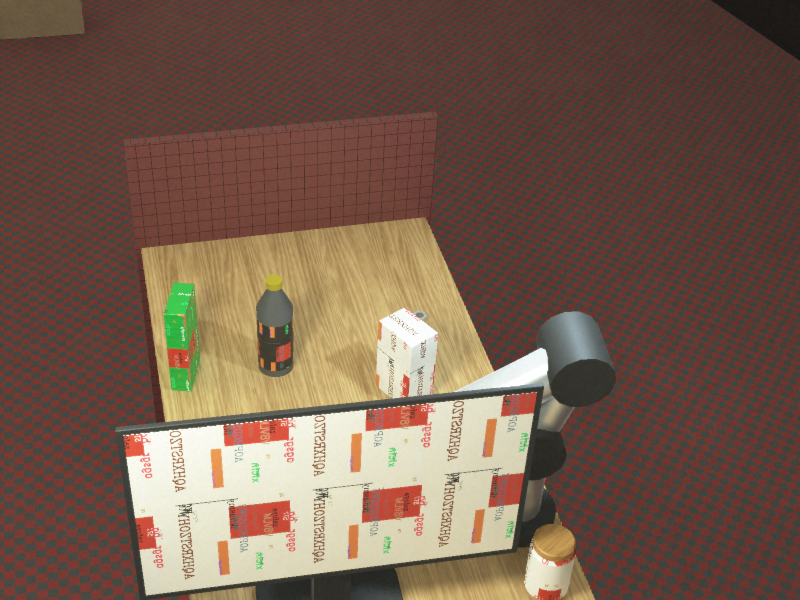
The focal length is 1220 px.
Estimate how far from the lens the jar @ [550, 562] is. (in m) 1.8m.
Guess how far the box @ [405, 355] is from the lens. (in m) 2.1m.
How far off is the bottle @ [275, 329] from whoever took this picture in m? 2.2m.
What's the camera's distance to pixel [544, 492] in m? 2.0m.
How far back from the lens is pixel [544, 506] in m? 2.0m.
What is the range offset of pixel [617, 511] behind pixel [556, 599] in m? 1.2m.
